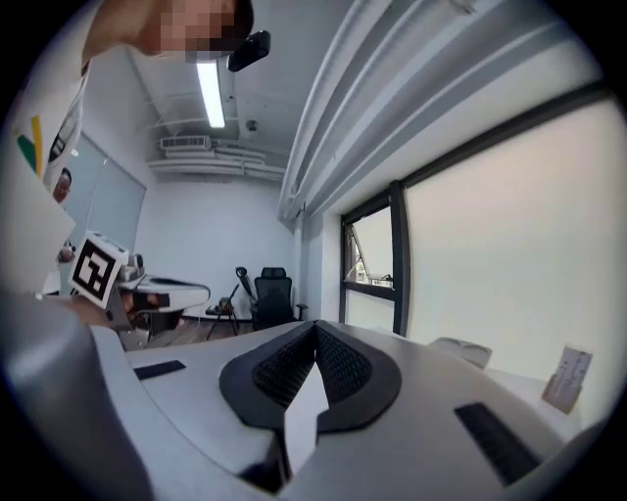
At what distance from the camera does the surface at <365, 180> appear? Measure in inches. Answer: 42.3 inches.
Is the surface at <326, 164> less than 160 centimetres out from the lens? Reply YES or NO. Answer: YES.
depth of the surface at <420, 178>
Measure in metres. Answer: 0.871 metres.
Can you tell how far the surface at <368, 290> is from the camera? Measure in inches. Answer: 53.4 inches.
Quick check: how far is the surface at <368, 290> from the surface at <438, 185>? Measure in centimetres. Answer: 105.1 centimetres.
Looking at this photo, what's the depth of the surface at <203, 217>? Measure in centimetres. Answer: 235.0 centimetres.
